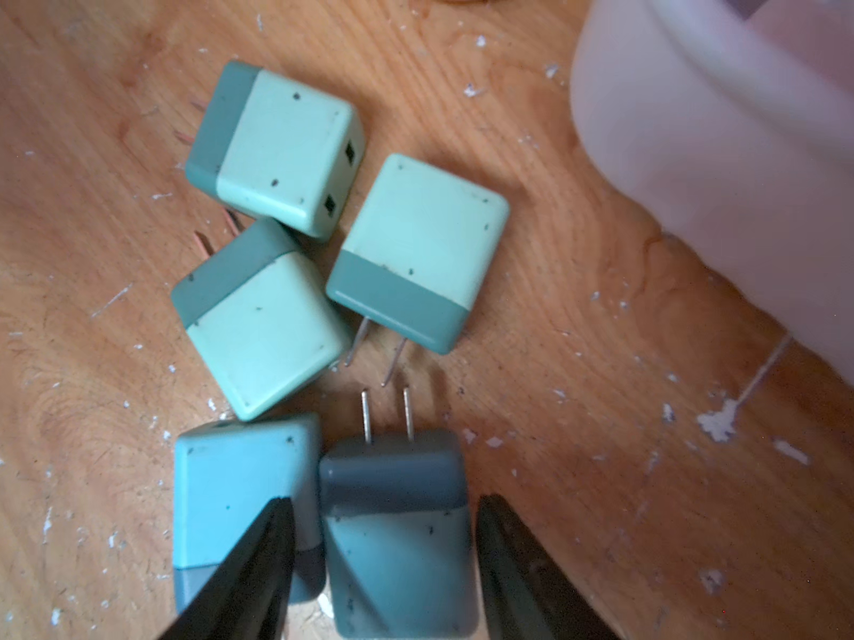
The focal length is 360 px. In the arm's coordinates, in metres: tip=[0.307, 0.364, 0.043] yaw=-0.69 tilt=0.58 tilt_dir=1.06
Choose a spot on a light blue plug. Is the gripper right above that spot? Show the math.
Light blue plug: at (394, 553)
Spot straight below the gripper: (387, 516)
Gap right in the image: about 0.002 m
Gap up in the image: about -0.006 m
Image right, in the arm's axes = (cos(yaw), sin(yaw)) = (cos(-0.69), sin(-0.69)) = (0.771, -0.637)
Image up, in the arm's axes = (-sin(yaw), cos(yaw)) = (0.637, 0.771)
Move = gap right * image right + gap up * image up = 0.002 * (0.771, -0.637) + (-0.006) * (0.637, 0.771) = (-0.002, -0.006) m
Goal = tip + move = (0.307, 0.364) + (-0.002, -0.006) = (0.305, 0.358) m
Distance to move = sqrt((-0.002)^2 + (-0.006)^2) = 0.006 m
Lined up (within 0.02 m)? 0.006 < 0.02, so yes
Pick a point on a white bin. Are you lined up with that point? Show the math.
White bin: at (716, 166)
Spot straight below the gripper: (387, 516)
Gap right in the image: about 0.072 m
Gap up in the image: about 0.078 m
Image right, in the arm's axes = (cos(yaw), sin(yaw)) = (cos(-0.69), sin(-0.69)) = (0.771, -0.637)
Image up, in the arm's axes = (-sin(yaw), cos(yaw)) = (0.637, 0.771)
Move = gap right * image right + gap up * image up = 0.072 * (0.771, -0.637) + 0.078 * (0.637, 0.771) = (0.105, 0.014) m
Goal = tip + move = (0.307, 0.364) + (0.105, 0.014) = (0.412, 0.378) m
Distance to move = sqrt(0.105^2 + 0.014^2) = 0.106 m
Lined up (within 0.02 m)? 0.106 >= 0.02, so no
